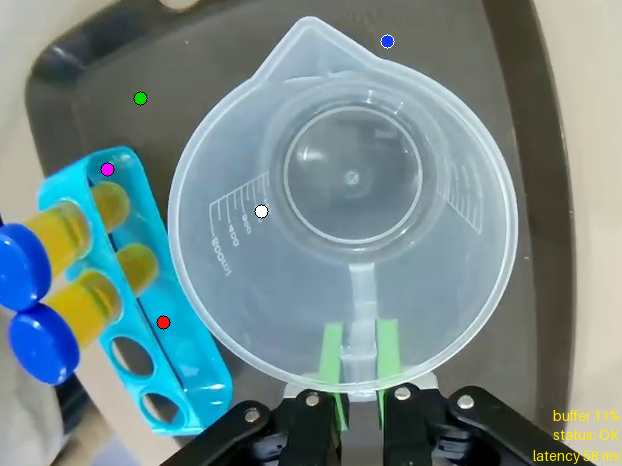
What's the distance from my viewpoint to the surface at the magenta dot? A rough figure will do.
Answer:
0.19 meters
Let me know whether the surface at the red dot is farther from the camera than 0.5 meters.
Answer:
no
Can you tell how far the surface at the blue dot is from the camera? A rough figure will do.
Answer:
0.19 meters
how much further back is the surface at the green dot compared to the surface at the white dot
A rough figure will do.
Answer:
0.04 meters
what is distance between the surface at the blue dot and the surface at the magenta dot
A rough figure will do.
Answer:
0.16 meters
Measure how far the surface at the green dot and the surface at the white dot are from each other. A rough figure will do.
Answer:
0.11 meters
